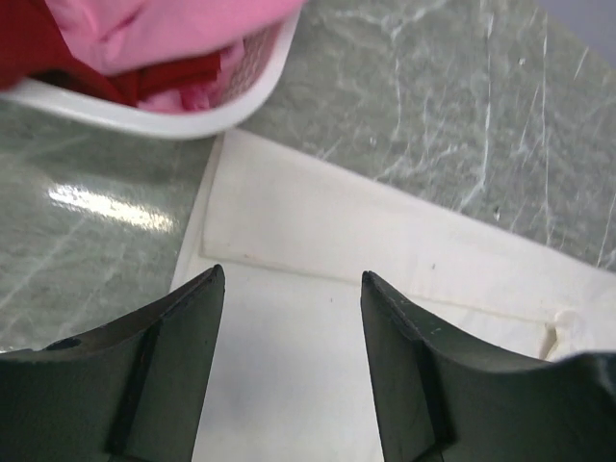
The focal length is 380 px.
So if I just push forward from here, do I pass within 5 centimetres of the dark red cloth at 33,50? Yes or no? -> No.
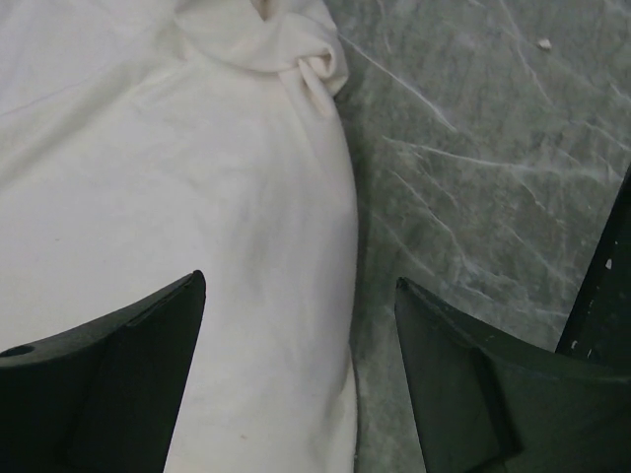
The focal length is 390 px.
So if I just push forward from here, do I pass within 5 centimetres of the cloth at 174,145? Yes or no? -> No.
